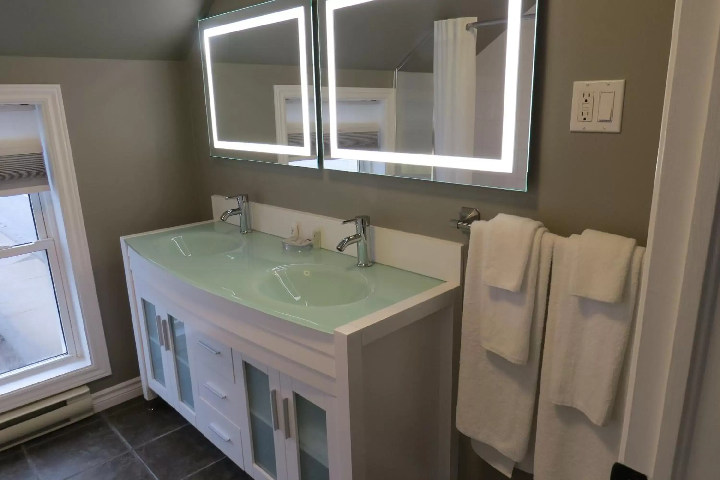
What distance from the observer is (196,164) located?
2.51 m

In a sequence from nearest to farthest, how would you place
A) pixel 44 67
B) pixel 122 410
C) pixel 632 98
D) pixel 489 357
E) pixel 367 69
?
pixel 632 98, pixel 489 357, pixel 367 69, pixel 44 67, pixel 122 410

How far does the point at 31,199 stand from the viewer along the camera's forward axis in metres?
2.17

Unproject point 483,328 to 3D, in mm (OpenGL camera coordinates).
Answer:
(316, -225, -1292)

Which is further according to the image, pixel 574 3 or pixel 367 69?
pixel 367 69

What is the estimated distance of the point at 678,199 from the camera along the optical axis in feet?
1.39

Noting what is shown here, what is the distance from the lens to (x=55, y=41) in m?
1.93

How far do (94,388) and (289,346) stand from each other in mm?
1526

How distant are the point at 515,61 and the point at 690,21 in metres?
0.85

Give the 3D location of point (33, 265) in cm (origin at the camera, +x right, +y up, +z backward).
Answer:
(-142, -11, -221)

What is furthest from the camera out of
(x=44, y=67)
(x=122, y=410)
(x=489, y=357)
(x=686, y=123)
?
(x=122, y=410)

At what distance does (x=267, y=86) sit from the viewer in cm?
199

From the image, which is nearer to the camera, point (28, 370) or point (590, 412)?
point (590, 412)

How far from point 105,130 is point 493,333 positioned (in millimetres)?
1847

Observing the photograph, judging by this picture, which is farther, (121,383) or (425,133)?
(121,383)

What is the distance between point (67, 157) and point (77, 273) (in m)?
0.50

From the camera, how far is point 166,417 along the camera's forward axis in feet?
7.55

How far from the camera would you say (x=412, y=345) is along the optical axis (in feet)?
4.62

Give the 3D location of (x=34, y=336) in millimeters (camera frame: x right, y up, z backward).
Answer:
(-1471, -436, -2287)

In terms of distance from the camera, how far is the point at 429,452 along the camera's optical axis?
5.13 feet

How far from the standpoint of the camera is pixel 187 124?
2455 millimetres

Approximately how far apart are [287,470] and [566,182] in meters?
1.15

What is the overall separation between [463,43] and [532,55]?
0.67 feet
